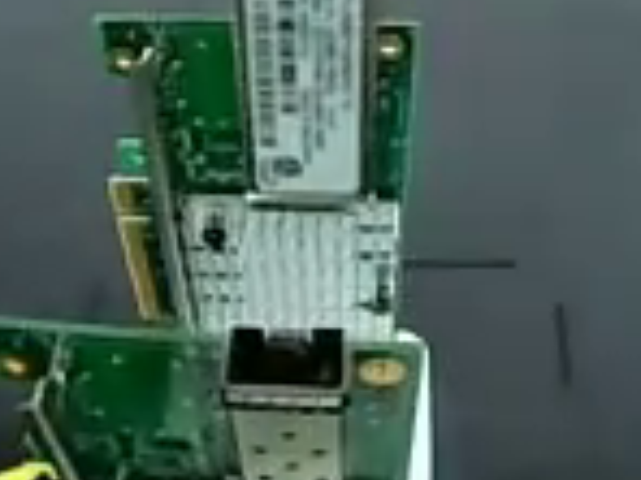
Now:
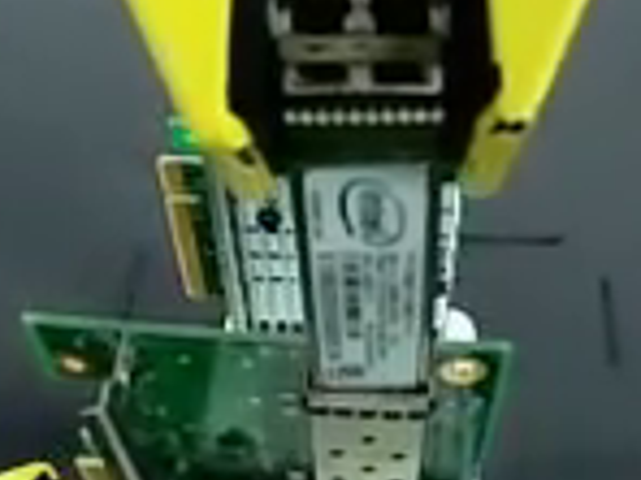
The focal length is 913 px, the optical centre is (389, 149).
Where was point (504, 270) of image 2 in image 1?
[456, 294]
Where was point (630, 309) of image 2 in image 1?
[583, 329]
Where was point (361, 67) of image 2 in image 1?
moved
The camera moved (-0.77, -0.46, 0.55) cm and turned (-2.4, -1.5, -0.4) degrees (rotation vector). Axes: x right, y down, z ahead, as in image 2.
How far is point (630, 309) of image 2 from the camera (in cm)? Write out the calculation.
Same point in image 1: (583, 329)
Lens distortion: too large to triangulate
Depth ~ 30.3 cm
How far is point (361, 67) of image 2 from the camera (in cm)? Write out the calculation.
Same point in image 1: it moved, so can't triangulate
Depth ~ 8.1 cm
